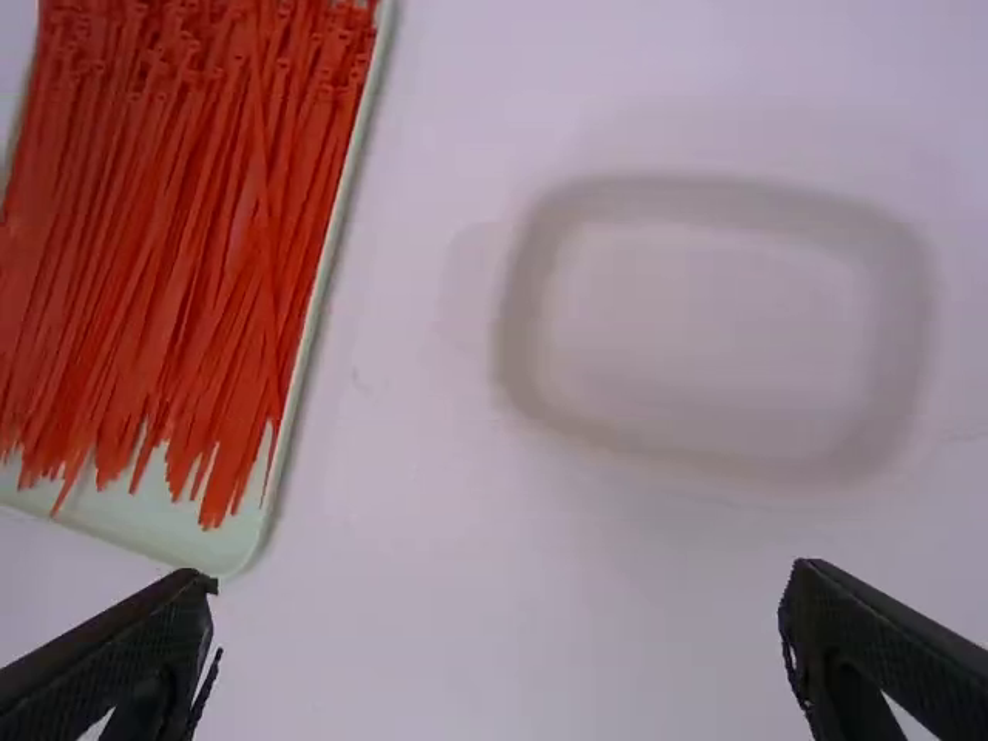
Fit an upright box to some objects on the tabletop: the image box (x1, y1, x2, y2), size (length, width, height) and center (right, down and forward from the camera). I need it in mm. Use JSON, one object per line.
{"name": "translucent white plastic container", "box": [496, 171, 940, 502], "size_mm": [182, 138, 33], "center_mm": [98, -19, 284]}

